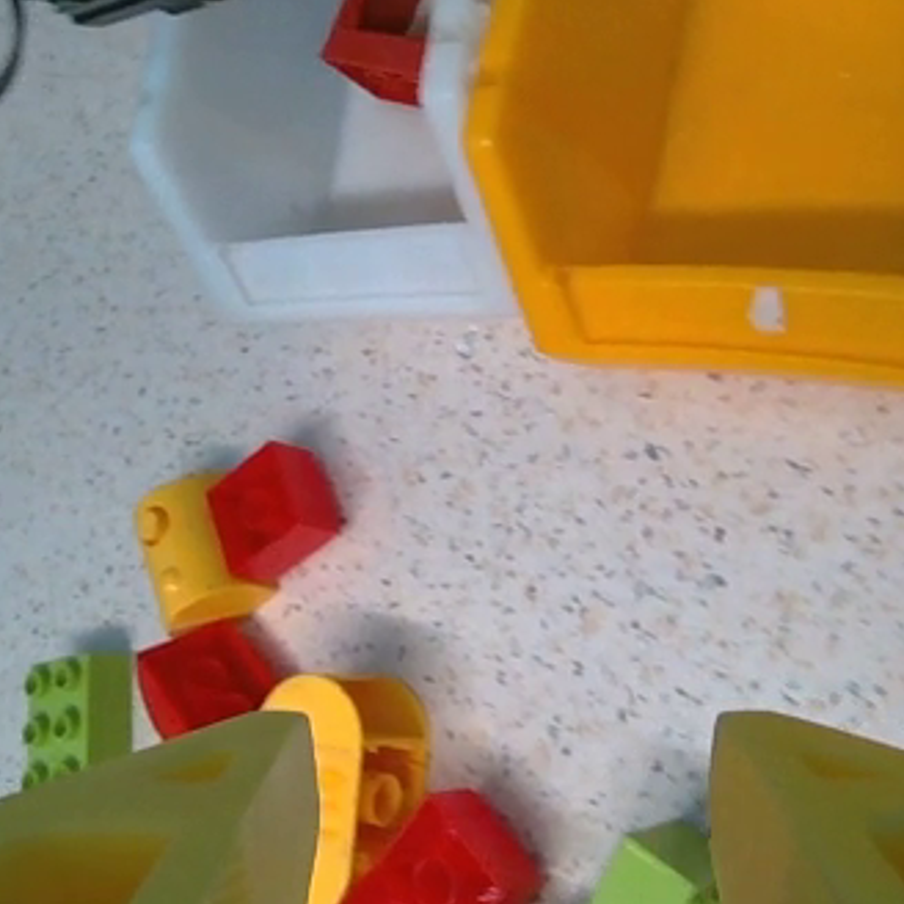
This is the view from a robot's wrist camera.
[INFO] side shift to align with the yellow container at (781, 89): Right 7.6 cm.
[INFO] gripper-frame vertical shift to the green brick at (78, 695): Down 18.9 cm.
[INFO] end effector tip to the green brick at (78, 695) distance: 31.4 cm.
